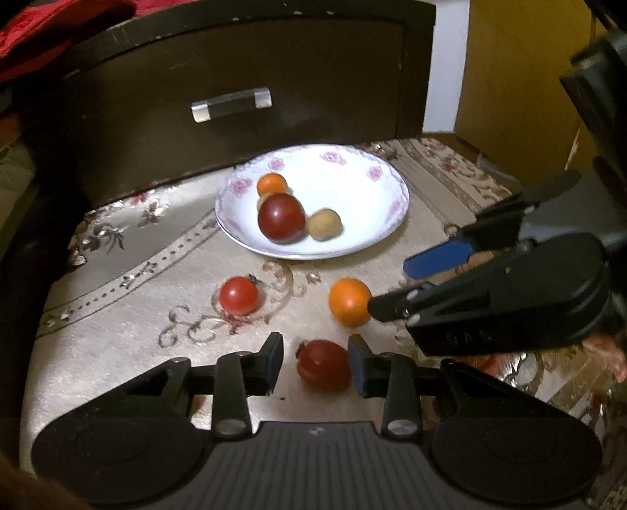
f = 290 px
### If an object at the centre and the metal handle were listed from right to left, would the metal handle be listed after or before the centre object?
after

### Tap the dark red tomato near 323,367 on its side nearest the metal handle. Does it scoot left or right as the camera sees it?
right

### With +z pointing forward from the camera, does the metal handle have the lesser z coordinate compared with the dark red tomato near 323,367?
no

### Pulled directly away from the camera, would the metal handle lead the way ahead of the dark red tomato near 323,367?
yes

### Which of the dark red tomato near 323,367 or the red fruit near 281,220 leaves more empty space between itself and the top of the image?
the dark red tomato

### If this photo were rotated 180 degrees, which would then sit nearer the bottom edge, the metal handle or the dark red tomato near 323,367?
the metal handle

